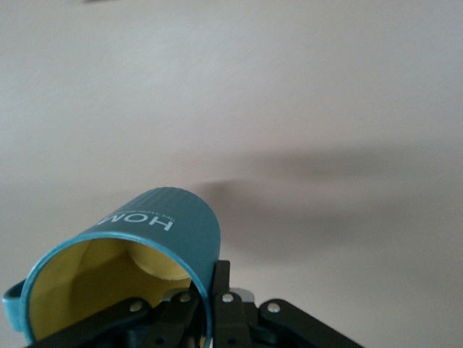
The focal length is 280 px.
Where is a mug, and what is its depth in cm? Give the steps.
Pixel: (156, 246)
Endpoints: (36, 263), (213, 267)
Apparent size = sqrt((213 - 36)^2 + (267 - 263)^2) = 177 px
True size: about 7.5 cm
Depth = focal length * true size / apparent size = 280 * 7.5 / 177 = 11.9 cm
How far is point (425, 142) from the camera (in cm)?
27.1
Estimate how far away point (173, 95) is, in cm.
28.1
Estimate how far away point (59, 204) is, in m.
0.320
